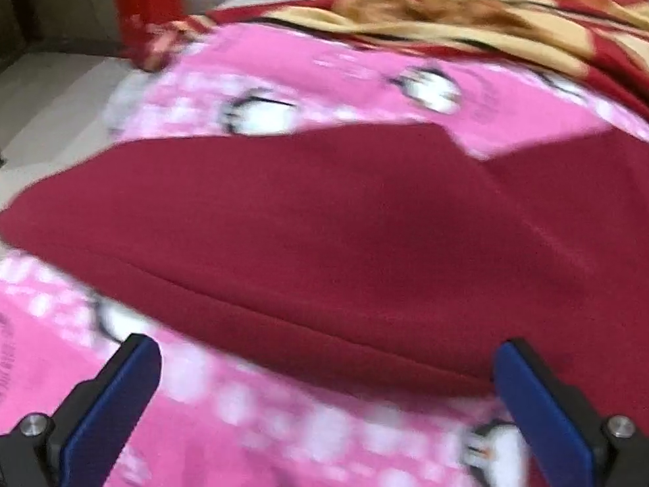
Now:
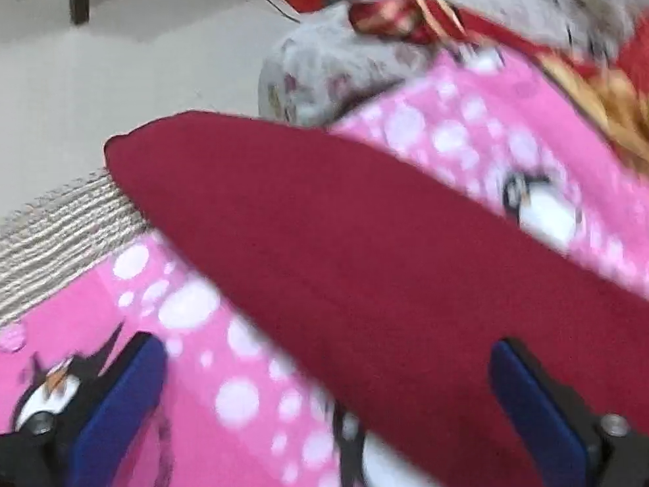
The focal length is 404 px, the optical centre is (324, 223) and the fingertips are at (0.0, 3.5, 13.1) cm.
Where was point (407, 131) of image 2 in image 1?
[149, 121]
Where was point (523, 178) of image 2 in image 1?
[231, 104]
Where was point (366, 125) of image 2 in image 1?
[123, 131]
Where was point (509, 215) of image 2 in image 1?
[231, 136]
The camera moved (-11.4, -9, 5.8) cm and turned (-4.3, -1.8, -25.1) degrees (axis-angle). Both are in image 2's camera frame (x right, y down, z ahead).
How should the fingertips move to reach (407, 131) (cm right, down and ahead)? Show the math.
Same point in image 1: (149, 121)
Lens distortion: too large to triangulate
Depth ≈ 20.3 cm
Right of the camera ≈ 4.3 cm
Down from the camera ≈ -4.8 cm
From the fingertips = (right, down, depth) - fingertips = (4.3, -4.8, 20.3) - (0.0, 3.5, 13.1) = (4.3, -8.3, 7.2) cm
Would closing now pinch that exact spot? no
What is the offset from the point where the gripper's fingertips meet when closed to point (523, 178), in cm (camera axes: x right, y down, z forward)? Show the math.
Same point in image 1: (231, 104)
Lens distortion: too large to triangulate
Depth ≈ 19.4 cm
Right of the camera ≈ 10.5 cm
Down from the camera ≈ -2.4 cm
From the fingertips = (right, down, depth) - fingertips = (10.5, -2.4, 19.4) - (0.0, 3.5, 13.1) = (10.5, -5.9, 6.3) cm
Would closing now pinch that exact spot? no
